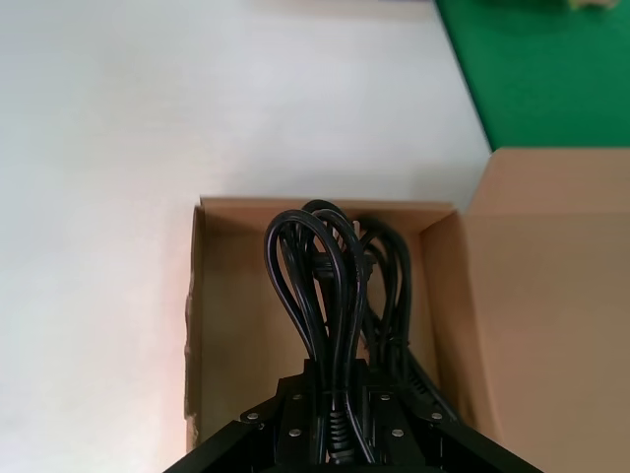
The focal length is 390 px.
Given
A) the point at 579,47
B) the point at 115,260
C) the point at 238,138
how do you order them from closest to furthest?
the point at 115,260
the point at 238,138
the point at 579,47

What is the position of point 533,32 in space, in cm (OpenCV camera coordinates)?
(23.9, -22.8, 42.2)

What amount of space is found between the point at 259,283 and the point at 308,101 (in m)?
0.170

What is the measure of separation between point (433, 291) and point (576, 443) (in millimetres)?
126

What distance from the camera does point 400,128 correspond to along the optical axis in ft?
1.168

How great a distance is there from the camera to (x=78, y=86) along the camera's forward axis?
300mm

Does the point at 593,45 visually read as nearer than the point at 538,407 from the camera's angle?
No

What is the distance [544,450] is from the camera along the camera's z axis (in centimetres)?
23.2

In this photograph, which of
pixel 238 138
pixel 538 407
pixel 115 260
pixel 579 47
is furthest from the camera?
pixel 579 47

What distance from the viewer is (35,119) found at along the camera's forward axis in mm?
285

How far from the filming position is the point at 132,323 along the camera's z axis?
25.7 centimetres

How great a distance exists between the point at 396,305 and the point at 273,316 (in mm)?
86

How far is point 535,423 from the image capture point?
236 millimetres

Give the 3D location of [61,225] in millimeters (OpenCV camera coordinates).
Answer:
(-178, -9, 266)

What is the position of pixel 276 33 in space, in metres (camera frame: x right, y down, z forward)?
(-0.038, -0.192, 0.359)

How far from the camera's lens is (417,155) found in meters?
0.352

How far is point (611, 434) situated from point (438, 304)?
0.128 meters

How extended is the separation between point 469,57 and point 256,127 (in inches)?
9.29

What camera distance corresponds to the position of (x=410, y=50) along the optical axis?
388mm

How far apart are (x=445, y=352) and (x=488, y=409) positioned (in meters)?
0.048

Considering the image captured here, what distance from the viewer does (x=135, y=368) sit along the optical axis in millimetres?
249

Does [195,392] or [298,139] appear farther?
[298,139]

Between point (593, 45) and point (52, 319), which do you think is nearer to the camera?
point (52, 319)
